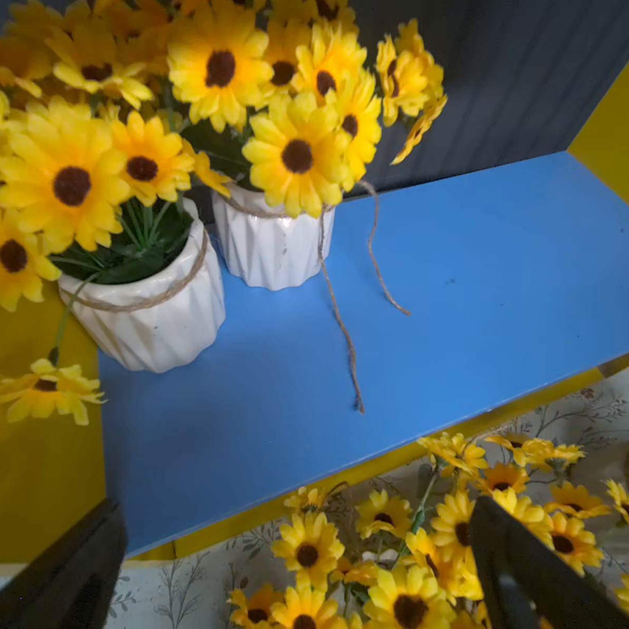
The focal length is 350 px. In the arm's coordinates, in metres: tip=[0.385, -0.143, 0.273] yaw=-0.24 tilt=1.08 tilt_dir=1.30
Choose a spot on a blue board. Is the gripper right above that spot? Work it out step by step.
Blue board: pixel (538, 280)
Where the gripper would land: (287, 544)
Offset right in the image ≈ 0.207 m
Offset up in the image ≈ 0.174 m
Image right, in the arm's axes = (cos(yaw), sin(yaw)) = (cos(-0.24), sin(-0.24)) = (0.971, -0.238)
Image up, in the arm's axes = (-sin(yaw), cos(yaw)) = (0.238, 0.971)
Move = offset right × image right + offset up × image up = 0.207 × (0.971, -0.238) + 0.174 × (0.238, 0.971) = (0.242, 0.120) m
Target = tip + move = (0.385, -0.143) + (0.242, 0.120) = (0.627, -0.023) m
Distance to move = √(0.242² + 0.120²) = 0.270 m
Lined up (within 0.02 m)? 0.270 ≥ 0.02, so no
